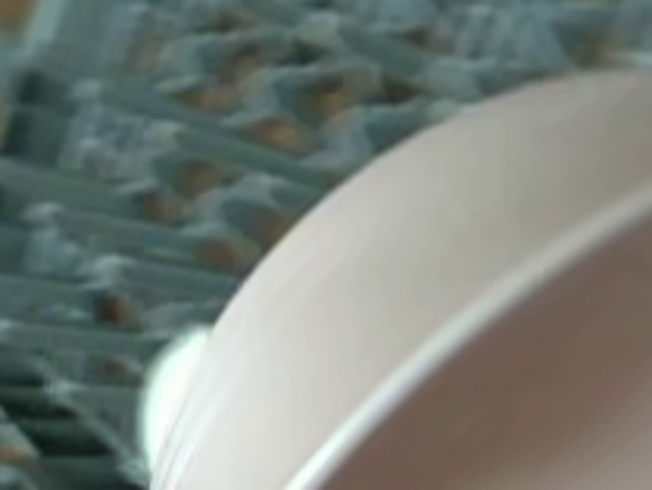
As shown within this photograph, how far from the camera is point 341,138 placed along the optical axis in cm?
40.3

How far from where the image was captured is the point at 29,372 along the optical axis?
484 millimetres

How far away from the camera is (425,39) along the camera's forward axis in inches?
15.20

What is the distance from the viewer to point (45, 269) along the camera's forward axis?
0.50m

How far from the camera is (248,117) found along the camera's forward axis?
0.44m

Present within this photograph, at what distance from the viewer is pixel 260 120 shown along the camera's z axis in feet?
1.42

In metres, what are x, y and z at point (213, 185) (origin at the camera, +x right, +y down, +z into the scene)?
(-0.051, -0.026, 0.445)

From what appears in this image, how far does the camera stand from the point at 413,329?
0.260 ft

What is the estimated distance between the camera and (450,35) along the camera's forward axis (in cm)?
38.0

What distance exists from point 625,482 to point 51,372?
376 millimetres

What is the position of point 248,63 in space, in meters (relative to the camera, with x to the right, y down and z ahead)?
(-0.035, -0.078, 0.441)

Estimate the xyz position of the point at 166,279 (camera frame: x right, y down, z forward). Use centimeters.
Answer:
(-7.3, 1.6, 45.6)

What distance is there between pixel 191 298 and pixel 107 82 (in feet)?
0.43

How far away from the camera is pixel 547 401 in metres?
0.15
